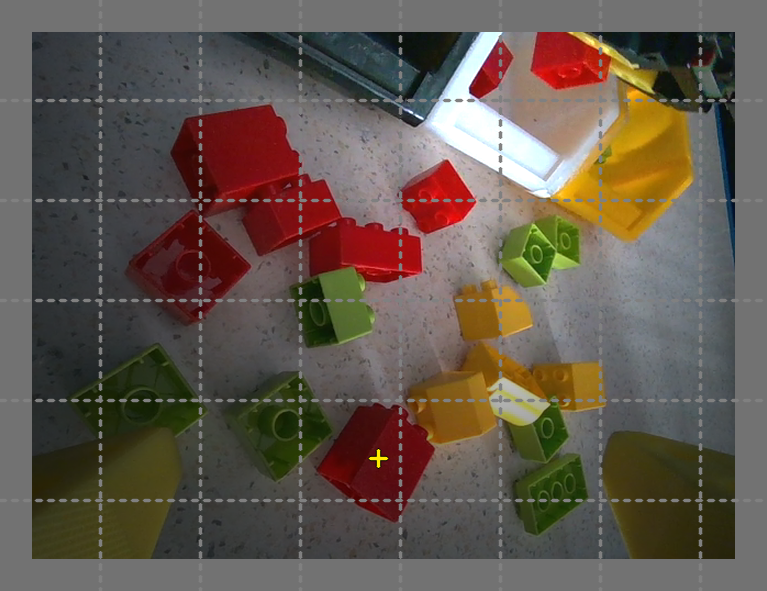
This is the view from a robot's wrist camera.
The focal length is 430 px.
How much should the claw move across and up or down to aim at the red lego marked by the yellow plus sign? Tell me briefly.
0.5 centimeters left and 7.6 centimeters down, roughly.
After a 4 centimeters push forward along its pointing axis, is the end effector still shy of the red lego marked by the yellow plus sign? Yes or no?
yes
